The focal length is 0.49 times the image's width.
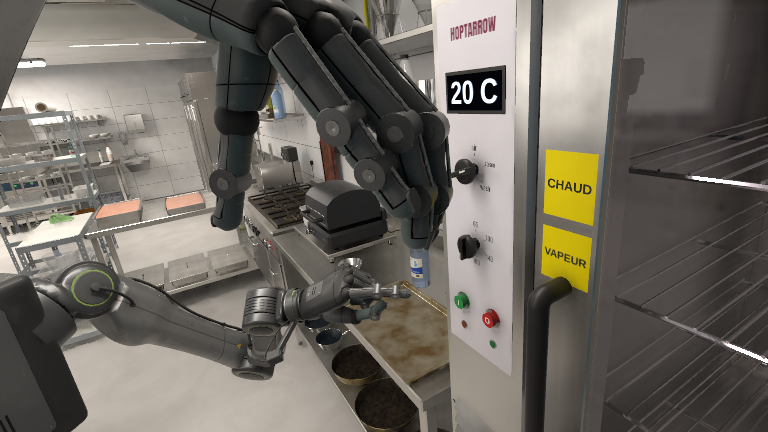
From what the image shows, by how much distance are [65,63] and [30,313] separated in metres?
8.03

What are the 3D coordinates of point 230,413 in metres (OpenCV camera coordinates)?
(-0.879, 1.131, 2.191)

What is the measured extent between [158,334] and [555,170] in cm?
81.4

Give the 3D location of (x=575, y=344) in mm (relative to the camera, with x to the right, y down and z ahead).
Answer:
(244, 164, 488)

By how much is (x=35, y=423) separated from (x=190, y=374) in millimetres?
2196

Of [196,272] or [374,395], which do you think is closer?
[374,395]

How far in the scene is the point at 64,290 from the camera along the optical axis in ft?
2.17

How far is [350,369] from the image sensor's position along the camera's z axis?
7.078 ft

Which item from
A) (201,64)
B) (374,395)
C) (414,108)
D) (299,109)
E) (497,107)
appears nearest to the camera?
(414,108)

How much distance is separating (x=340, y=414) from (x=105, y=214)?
2.41 meters

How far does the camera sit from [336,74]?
0.17m

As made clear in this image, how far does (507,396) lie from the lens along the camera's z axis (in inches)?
25.02

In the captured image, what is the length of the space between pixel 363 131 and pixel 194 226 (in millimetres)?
6190

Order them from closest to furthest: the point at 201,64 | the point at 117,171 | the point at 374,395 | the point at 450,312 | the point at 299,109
the point at 450,312
the point at 374,395
the point at 299,109
the point at 117,171
the point at 201,64

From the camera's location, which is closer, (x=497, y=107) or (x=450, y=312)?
(x=497, y=107)

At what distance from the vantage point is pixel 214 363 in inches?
103.46

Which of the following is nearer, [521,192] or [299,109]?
[521,192]

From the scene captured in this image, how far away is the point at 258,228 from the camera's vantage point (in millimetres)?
2951

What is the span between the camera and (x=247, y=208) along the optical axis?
314.5cm

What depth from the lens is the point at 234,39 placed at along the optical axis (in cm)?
15.4

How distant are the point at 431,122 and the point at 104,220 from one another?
3.49m

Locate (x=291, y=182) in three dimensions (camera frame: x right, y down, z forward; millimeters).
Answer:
(-894, -324, 3696)

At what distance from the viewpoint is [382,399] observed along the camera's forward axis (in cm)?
192.8
